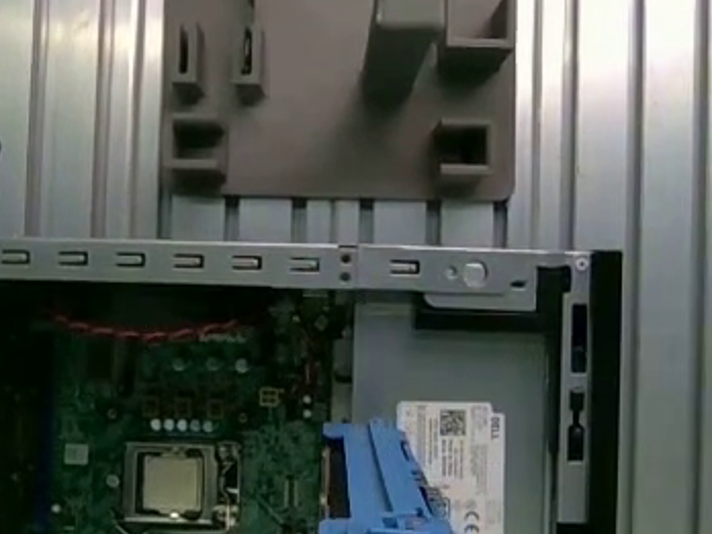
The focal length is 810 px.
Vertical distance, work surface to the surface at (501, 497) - 159 mm
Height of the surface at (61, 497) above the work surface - 18 mm
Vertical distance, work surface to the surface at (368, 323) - 158 mm
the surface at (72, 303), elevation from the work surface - 156 mm
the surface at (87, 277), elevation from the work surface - 173 mm
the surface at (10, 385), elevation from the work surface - 67 mm
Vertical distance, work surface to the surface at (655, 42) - 0 mm
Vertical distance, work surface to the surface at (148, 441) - 19 mm
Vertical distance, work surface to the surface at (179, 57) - 27 mm
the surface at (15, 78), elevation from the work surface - 0 mm
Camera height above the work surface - 478 mm
